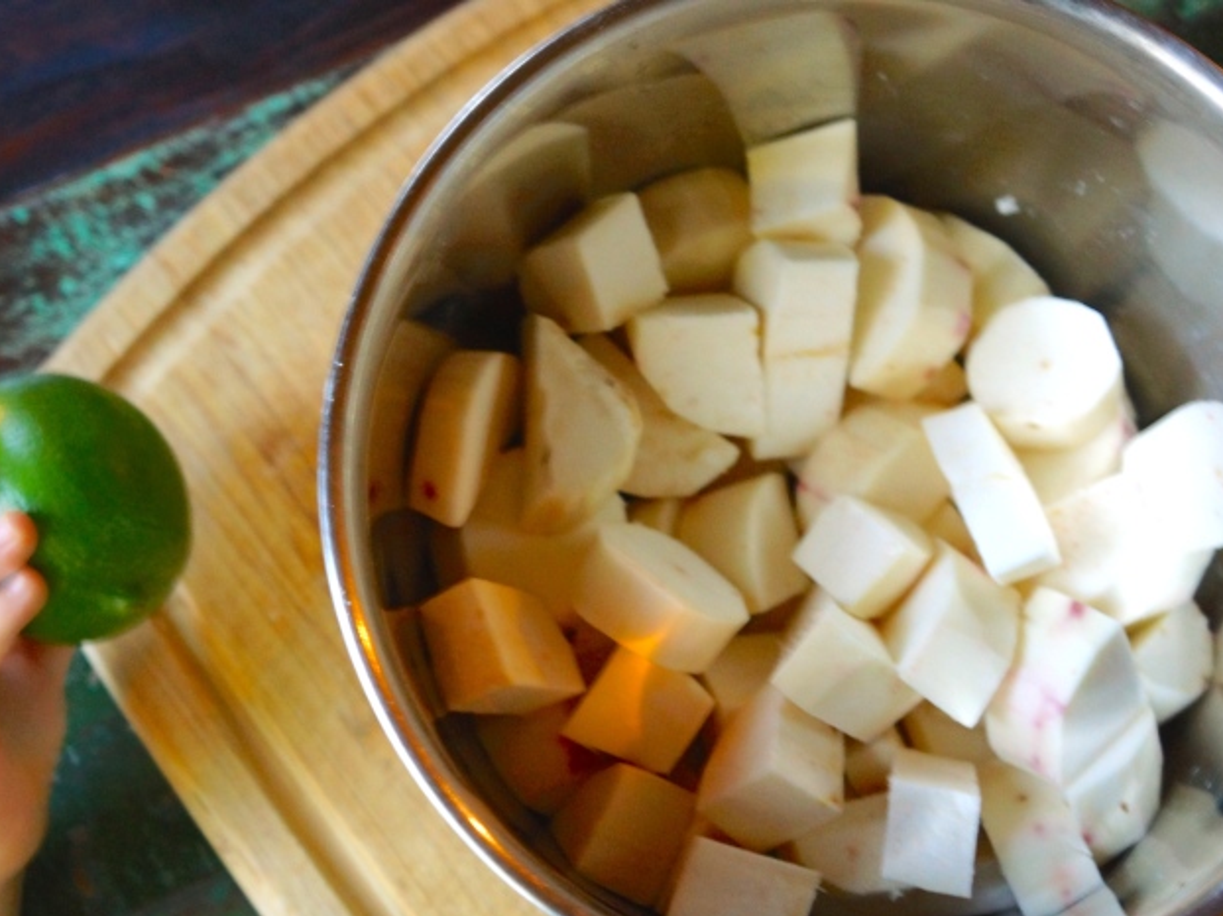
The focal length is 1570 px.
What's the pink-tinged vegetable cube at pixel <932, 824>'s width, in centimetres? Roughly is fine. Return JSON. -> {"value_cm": 2}
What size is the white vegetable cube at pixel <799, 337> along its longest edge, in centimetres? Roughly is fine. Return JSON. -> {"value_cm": 5}
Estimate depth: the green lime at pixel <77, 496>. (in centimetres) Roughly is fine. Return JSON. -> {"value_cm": 32}
